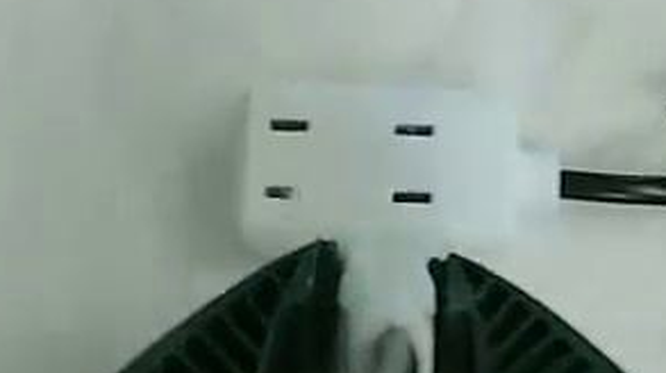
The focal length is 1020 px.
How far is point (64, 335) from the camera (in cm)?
18.9
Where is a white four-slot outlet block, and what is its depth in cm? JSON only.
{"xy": [385, 160], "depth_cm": 17.7}
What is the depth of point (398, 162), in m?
0.177
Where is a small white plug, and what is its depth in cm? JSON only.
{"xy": [376, 326], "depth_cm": 12.9}
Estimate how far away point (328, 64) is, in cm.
20.3
